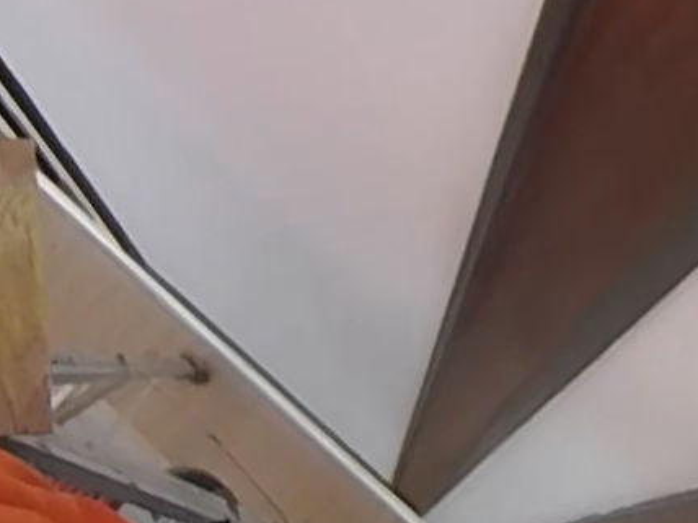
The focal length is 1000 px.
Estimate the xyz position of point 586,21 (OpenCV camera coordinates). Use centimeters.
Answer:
(8.3, -8.3, 35.0)

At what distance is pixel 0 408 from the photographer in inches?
27.09

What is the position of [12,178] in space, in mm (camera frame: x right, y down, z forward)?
(-260, -64, 788)

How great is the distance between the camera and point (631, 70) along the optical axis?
1.172ft

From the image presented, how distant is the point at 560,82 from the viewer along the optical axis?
0.391 m

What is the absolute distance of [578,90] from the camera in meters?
0.388

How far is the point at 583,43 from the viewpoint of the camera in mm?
362

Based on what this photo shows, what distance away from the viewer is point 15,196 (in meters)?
0.779

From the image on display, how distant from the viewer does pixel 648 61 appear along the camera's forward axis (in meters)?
0.346

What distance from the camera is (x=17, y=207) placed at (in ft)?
2.543

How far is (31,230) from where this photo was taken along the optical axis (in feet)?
2.517

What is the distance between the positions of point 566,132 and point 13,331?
45.5 cm

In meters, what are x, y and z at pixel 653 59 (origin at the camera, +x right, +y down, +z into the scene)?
(0.104, -0.069, 0.344)

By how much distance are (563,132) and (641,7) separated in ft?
0.318
